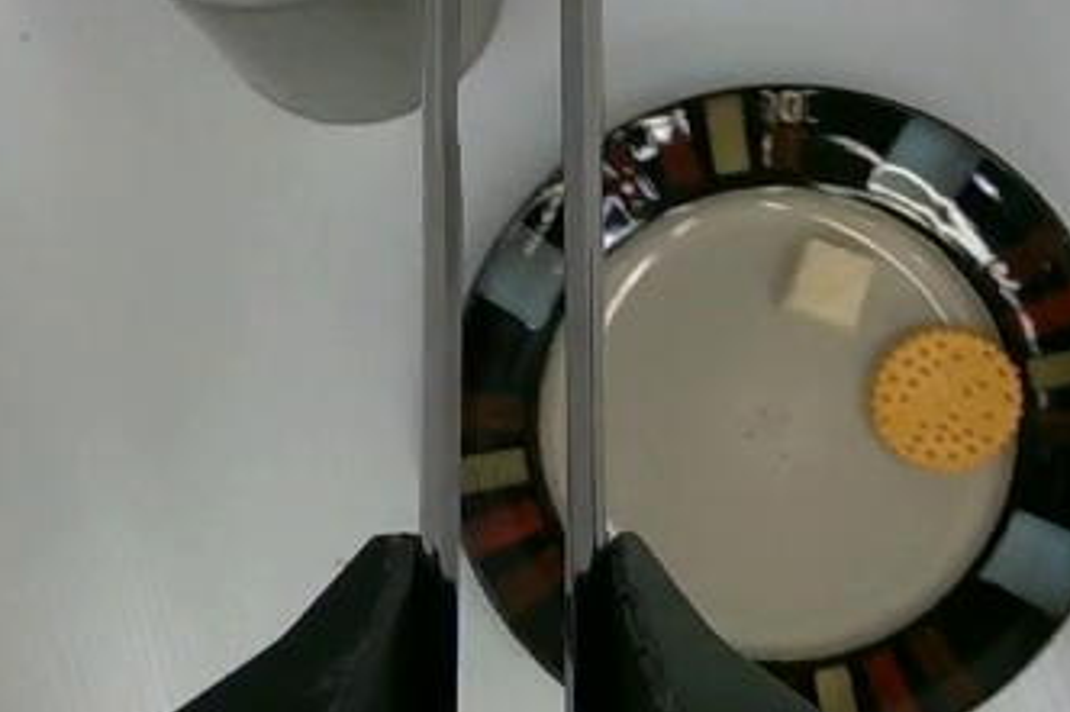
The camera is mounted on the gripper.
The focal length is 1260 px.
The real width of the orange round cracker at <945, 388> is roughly 5 centimeters.
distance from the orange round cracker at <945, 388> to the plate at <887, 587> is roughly 7 centimeters
